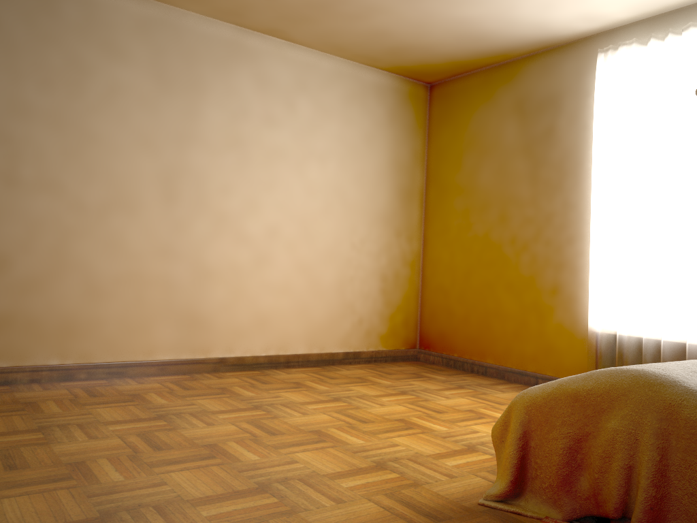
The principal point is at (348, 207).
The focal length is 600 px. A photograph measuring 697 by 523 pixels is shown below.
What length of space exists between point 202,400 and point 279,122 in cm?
213

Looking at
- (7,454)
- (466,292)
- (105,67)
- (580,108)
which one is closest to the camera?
(7,454)

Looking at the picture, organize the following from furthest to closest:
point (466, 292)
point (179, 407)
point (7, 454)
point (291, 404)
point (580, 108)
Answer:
point (466, 292)
point (580, 108)
point (291, 404)
point (179, 407)
point (7, 454)

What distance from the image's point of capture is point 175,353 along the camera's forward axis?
13.1 ft

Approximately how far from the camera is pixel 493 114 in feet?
15.9

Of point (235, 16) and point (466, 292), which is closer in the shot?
point (235, 16)

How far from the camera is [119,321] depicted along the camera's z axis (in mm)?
3795

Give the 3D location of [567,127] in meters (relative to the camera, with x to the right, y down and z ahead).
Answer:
(1.56, -0.57, 4.28)

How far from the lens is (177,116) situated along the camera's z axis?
409cm

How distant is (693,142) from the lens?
3467 mm

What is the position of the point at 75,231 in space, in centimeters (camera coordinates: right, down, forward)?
(-167, 15, 367)

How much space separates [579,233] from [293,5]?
97.3 inches

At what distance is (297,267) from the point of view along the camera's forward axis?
4.59 m

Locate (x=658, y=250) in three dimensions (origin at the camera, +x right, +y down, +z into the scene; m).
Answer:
(1.85, 0.26, 3.60)

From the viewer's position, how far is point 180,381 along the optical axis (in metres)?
3.78

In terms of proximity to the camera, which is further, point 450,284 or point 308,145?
point 450,284

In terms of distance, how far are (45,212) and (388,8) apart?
2486 mm

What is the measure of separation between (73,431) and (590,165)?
3446 mm

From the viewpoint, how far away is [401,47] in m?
4.62

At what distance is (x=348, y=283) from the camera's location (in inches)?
191

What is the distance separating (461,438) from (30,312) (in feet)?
8.28

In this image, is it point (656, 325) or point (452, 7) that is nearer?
point (656, 325)

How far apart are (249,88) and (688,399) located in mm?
3520
